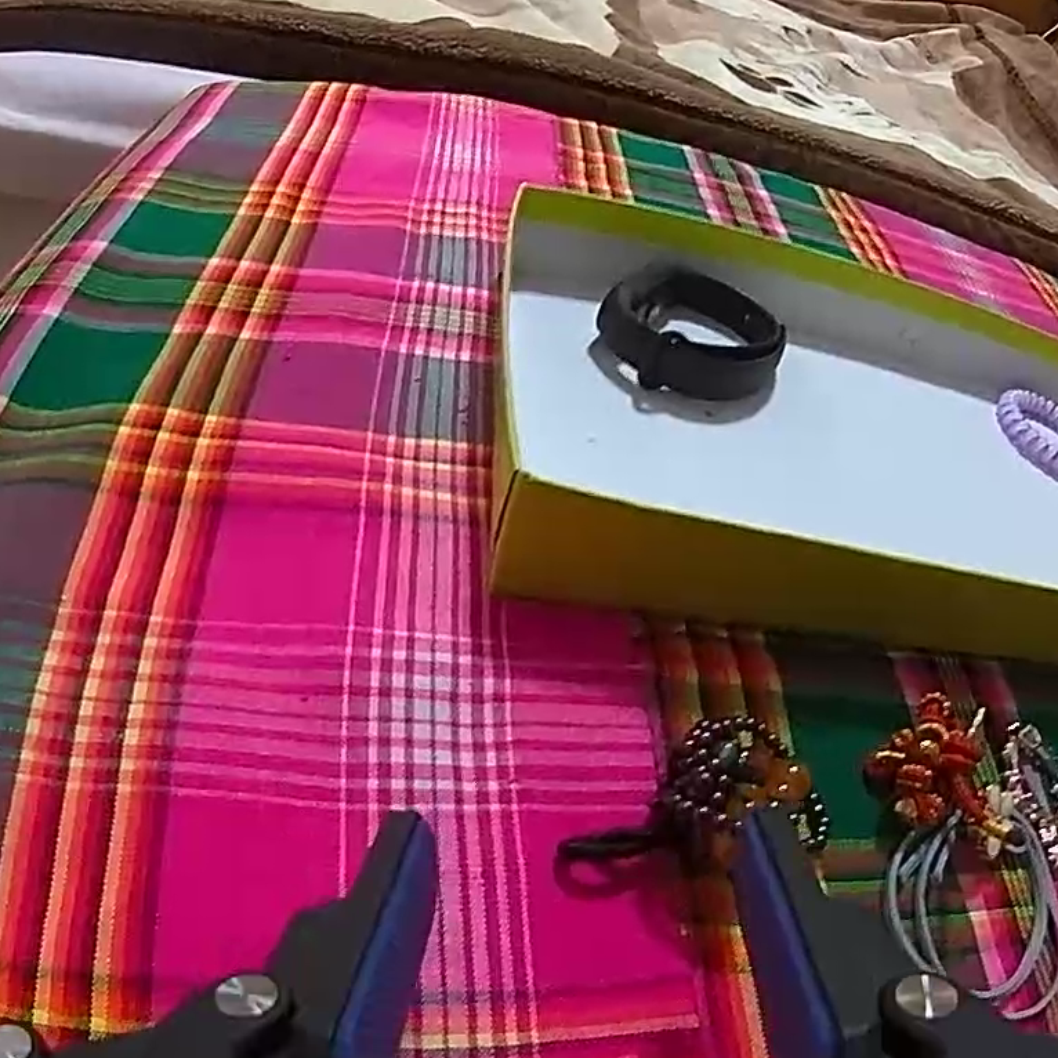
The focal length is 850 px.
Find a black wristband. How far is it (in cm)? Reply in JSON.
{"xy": [698, 370], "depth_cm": 23.8}
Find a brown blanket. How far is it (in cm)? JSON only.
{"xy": [927, 108], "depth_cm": 106.9}
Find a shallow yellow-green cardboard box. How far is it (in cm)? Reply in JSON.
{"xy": [575, 544], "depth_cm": 17.2}
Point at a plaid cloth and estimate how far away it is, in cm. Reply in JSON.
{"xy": [107, 669], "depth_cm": 14.8}
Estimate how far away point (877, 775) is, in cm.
17.9
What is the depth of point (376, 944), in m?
0.088
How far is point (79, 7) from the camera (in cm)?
39.4
